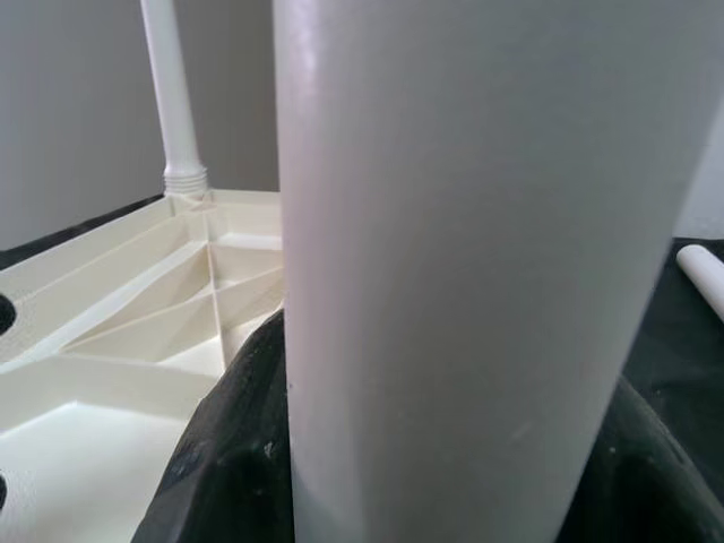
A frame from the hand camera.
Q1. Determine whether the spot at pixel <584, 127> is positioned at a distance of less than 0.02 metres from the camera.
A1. no

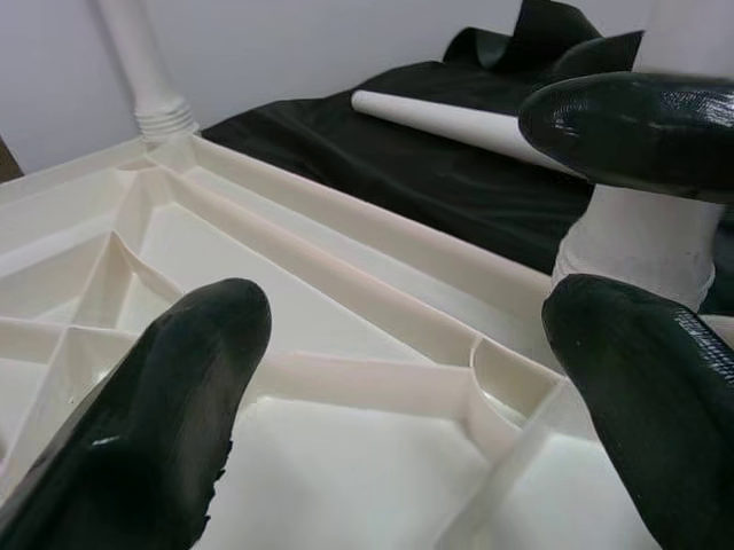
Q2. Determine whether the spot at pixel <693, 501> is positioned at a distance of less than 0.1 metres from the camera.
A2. yes

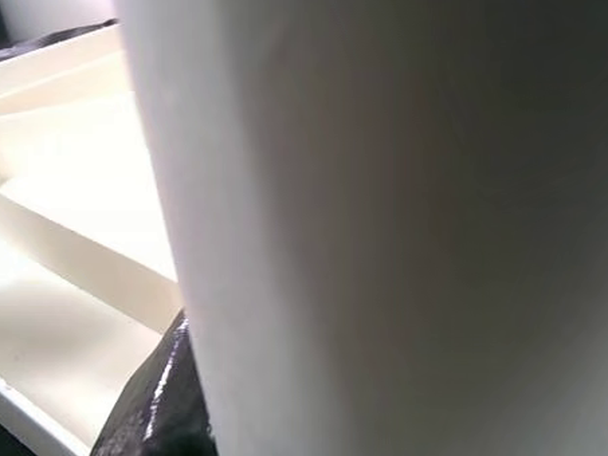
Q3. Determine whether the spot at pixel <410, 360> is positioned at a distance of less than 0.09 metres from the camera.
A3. yes

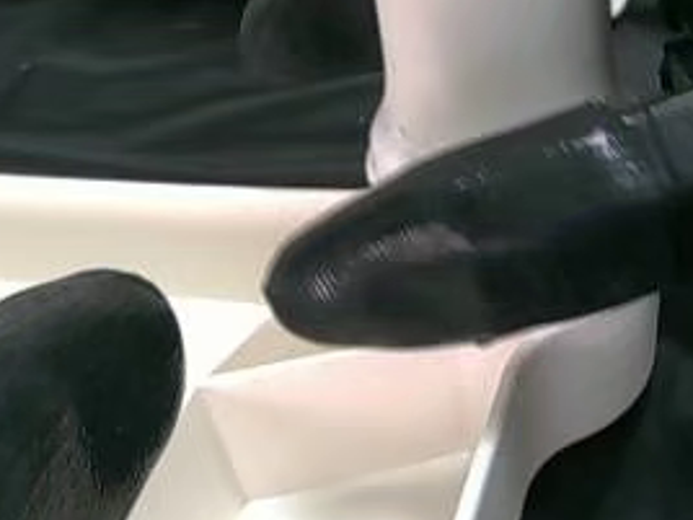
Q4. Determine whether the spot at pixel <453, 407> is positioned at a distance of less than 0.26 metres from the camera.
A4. yes

